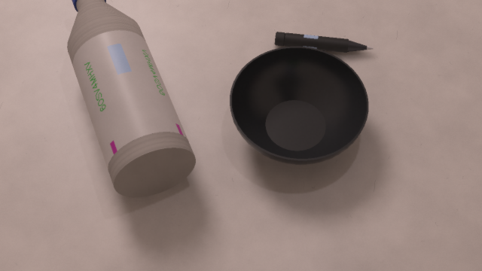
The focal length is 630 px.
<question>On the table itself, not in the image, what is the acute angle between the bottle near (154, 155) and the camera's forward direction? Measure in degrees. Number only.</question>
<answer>22</answer>
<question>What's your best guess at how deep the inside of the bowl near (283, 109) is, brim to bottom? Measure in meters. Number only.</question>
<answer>0.038</answer>
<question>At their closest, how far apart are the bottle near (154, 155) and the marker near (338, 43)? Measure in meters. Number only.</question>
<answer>0.118</answer>
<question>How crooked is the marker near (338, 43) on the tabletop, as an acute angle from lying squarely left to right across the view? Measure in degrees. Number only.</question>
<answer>8</answer>
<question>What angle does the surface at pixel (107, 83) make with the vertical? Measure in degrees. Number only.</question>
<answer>69</answer>
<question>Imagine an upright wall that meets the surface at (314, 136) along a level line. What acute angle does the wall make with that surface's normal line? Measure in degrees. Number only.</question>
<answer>0</answer>
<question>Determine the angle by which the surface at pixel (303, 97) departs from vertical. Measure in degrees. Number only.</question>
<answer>57</answer>
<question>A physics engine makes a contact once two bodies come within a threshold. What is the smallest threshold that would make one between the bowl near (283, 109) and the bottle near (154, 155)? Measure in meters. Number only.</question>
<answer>0.040</answer>
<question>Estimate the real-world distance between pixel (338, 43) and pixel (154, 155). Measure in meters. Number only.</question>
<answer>0.219</answer>
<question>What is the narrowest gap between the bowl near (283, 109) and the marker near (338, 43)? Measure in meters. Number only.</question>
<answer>0.036</answer>
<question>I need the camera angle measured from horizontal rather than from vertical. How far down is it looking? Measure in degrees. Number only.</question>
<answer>58</answer>
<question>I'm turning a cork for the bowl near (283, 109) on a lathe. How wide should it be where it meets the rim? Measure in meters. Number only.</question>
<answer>0.111</answer>
